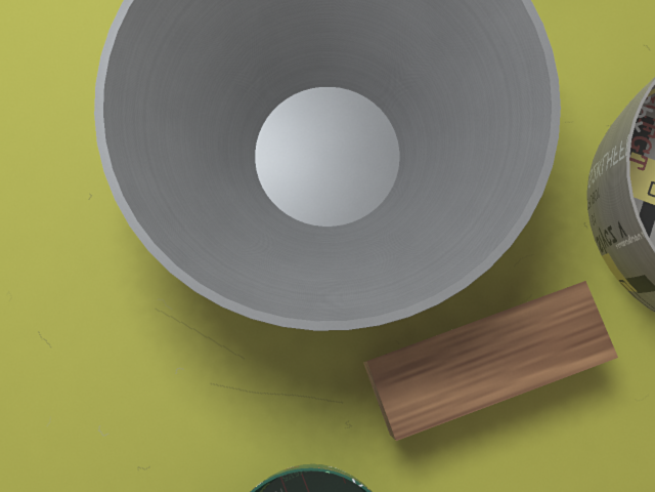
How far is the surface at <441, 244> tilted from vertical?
About 33 deg.
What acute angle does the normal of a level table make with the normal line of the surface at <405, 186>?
About 57 deg.
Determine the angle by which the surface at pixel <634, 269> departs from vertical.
About 2 deg.
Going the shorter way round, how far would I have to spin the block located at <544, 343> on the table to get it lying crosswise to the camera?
About 20 deg.
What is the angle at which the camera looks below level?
About 80 deg.
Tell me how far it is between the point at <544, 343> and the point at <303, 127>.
About 0.179m.
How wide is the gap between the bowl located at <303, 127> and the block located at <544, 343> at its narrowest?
About 0.041m.
